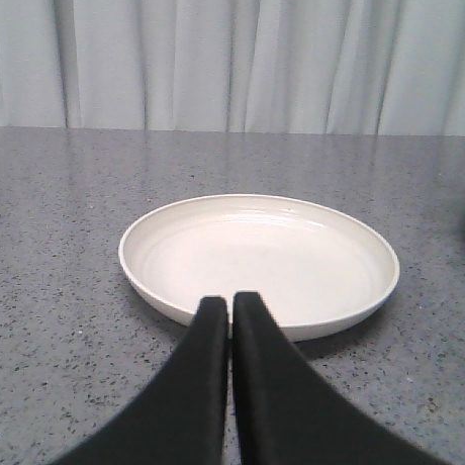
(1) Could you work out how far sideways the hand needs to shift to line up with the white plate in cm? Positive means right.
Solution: 2.8
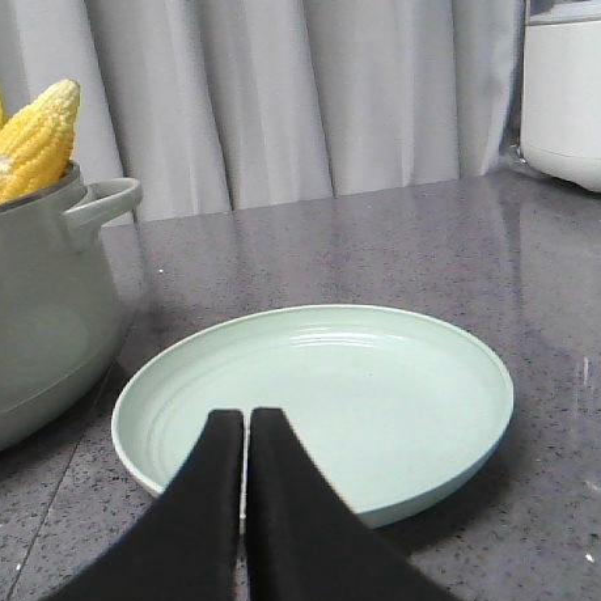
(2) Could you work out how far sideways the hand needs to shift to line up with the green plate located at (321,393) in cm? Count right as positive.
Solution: 4.4
